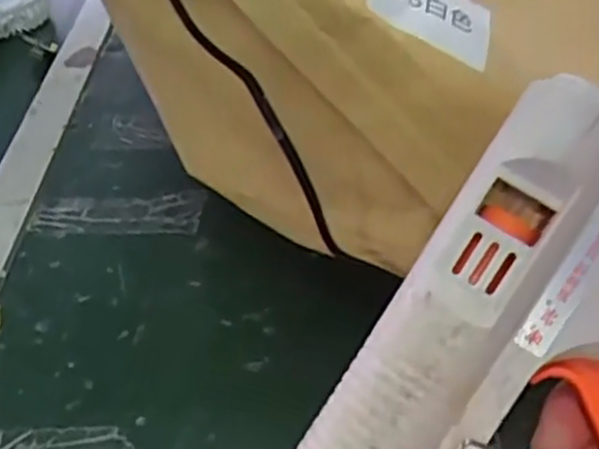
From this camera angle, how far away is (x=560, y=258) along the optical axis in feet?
0.788

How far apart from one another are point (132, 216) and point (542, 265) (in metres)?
0.334

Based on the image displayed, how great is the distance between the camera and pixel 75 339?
0.433 metres

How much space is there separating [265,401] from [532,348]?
0.185 metres

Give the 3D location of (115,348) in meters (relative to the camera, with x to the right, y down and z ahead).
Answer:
(-0.106, 0.072, 0.429)

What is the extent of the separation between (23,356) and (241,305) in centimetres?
13.0

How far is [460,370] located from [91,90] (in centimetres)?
46.5

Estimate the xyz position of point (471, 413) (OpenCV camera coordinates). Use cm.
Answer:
(5.4, 6.0, 24.5)

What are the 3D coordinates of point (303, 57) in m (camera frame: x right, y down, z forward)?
(0.002, -0.072, 0.326)

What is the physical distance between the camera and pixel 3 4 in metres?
0.771

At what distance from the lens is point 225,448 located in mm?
372

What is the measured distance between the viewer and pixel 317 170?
1.198ft

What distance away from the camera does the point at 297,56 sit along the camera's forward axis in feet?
1.069

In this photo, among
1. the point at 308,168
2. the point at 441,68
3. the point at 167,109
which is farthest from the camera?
the point at 167,109

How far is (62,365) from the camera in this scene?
1.378 feet

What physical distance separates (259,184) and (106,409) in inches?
5.69

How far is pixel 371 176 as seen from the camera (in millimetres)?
362

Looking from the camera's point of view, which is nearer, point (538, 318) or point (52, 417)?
point (538, 318)

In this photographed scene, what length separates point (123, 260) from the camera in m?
0.478

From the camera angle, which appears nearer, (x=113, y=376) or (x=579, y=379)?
(x=579, y=379)

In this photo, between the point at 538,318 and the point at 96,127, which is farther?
the point at 96,127

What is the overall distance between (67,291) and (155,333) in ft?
0.225

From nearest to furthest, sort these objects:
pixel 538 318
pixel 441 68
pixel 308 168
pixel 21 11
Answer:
1. pixel 538 318
2. pixel 441 68
3. pixel 308 168
4. pixel 21 11
